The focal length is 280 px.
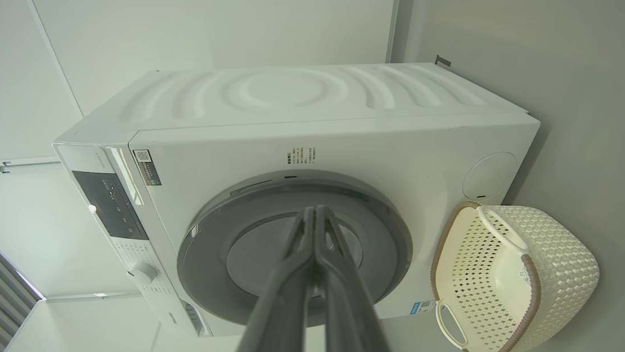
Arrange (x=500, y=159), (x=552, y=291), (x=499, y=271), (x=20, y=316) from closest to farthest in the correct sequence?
(x=552, y=291), (x=500, y=159), (x=499, y=271), (x=20, y=316)

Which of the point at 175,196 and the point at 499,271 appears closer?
the point at 175,196

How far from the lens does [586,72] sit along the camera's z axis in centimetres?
41.0

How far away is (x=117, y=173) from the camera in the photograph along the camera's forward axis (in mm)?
420

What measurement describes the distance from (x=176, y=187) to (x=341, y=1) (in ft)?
2.580

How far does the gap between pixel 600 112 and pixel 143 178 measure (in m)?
0.702

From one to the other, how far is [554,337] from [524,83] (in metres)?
0.482

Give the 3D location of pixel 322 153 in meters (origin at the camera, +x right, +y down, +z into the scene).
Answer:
(0.015, -0.035, 0.444)

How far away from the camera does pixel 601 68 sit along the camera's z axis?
1.277 ft

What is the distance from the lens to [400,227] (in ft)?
1.674

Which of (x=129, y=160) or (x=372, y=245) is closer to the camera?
(x=129, y=160)

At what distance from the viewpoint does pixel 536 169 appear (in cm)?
51.2

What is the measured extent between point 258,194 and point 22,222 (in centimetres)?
131.8

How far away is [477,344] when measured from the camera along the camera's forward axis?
523 millimetres

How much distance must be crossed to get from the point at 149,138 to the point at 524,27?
701 mm

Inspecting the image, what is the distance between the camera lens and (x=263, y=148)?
42.9 cm

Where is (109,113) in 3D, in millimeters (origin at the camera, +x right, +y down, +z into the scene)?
(-349, -108, 476)

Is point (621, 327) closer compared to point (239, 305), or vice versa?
point (621, 327)

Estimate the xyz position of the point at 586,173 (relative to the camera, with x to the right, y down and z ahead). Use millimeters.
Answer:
(435, -5, 419)

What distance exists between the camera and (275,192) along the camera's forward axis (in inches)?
16.95

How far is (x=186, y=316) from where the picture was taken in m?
0.661

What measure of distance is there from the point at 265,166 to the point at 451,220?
399 millimetres

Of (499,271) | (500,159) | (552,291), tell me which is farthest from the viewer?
(499,271)
